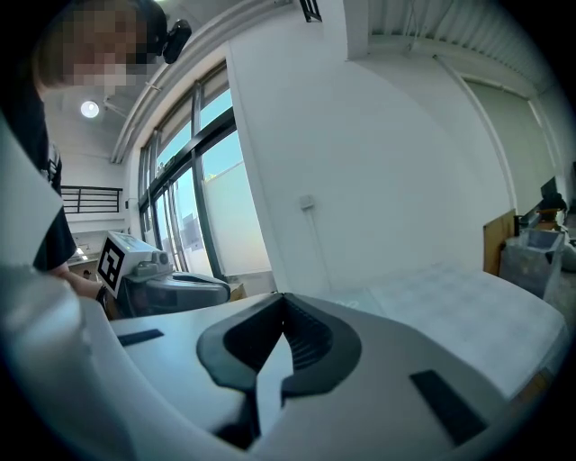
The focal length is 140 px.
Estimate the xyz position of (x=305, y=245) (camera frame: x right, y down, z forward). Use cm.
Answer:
(12.2, 12.1, 90.0)

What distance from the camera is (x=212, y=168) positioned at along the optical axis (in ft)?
5.109

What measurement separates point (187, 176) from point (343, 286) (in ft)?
7.702

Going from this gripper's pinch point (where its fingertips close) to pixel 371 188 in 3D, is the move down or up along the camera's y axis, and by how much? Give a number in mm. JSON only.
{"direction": "up", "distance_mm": 293}

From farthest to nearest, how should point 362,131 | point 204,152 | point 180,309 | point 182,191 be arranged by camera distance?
point 182,191, point 204,152, point 362,131, point 180,309

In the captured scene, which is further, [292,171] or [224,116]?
[224,116]

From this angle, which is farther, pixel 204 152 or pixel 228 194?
pixel 204 152

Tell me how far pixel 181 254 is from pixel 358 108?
2713 millimetres

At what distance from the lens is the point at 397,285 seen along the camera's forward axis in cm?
44.3

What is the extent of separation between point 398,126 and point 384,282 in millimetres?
998

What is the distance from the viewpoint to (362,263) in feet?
2.600

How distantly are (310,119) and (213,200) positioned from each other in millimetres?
1366

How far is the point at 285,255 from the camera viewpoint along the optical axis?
0.944 meters

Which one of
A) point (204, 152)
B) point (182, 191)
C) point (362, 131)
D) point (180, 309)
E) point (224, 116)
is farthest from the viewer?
point (182, 191)

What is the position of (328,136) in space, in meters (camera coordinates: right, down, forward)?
(0.276, -0.617, 0.802)

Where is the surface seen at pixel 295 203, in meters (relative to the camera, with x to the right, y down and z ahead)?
(0.056, -0.157, 0.903)

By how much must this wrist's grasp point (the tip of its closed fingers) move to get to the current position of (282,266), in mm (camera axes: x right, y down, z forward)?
(-30, 222, 837)

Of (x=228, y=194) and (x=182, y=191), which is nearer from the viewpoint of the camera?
(x=228, y=194)

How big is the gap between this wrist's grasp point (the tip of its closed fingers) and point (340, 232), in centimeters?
79.9

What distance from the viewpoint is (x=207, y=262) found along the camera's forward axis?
5.310ft

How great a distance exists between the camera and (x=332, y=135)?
2.597 ft

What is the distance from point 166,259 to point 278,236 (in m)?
0.794

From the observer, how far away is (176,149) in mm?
1799

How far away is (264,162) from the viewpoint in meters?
0.951

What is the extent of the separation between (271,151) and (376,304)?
1084 mm

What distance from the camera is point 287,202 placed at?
3.014 ft

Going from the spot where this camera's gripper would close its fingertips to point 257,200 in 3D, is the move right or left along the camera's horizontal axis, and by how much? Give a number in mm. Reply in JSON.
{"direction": "left", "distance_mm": 208}
